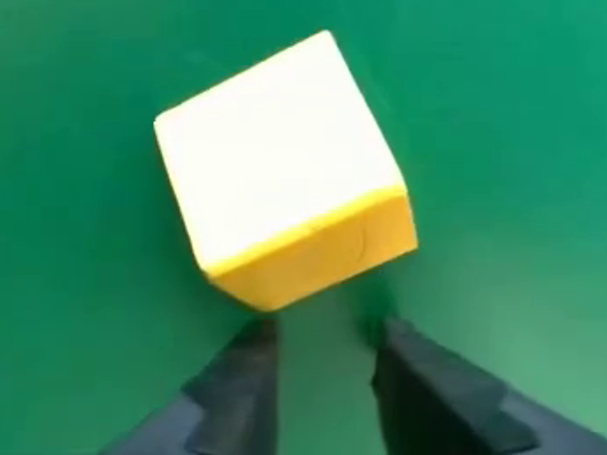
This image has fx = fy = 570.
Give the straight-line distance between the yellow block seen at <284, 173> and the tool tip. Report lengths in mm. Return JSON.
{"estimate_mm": 44}
